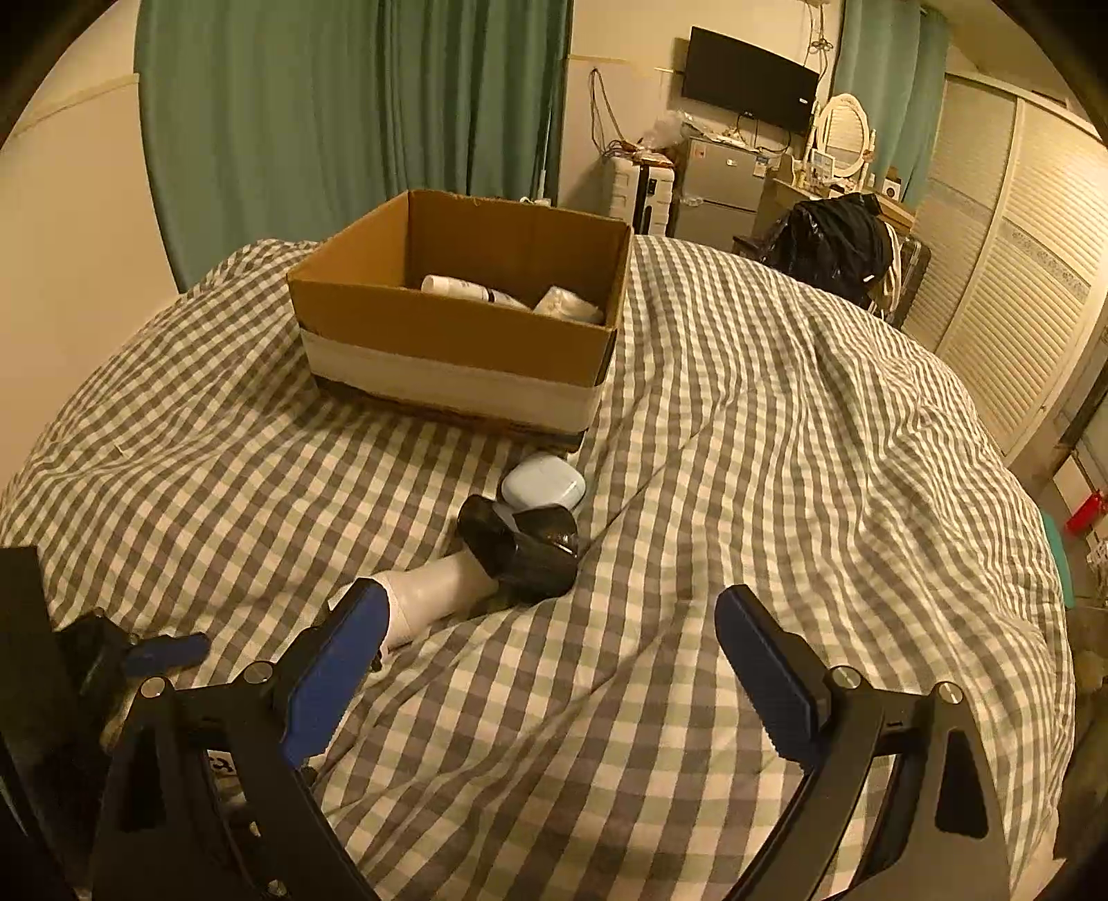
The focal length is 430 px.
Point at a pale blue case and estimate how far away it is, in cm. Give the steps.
Location: (544, 484)
Endpoints: (501, 482), (585, 483)
Span in the image = sqrt((585 - 501)^2 + (483 - 482)^2) = 84 px
Actual span: about 5.6 cm
Distance from the camera = focal length * actual span / span in the image = 430 * 5.6 / 84 = 28.7 cm
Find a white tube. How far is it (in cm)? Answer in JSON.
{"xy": [454, 285], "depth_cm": 33.3}
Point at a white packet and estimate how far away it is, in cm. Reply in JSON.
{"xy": [568, 303], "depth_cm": 32.4}
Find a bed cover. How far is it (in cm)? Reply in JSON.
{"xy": [797, 451], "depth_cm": 31.8}
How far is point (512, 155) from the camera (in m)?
1.803
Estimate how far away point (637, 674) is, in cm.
16.7
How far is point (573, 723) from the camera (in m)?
0.155
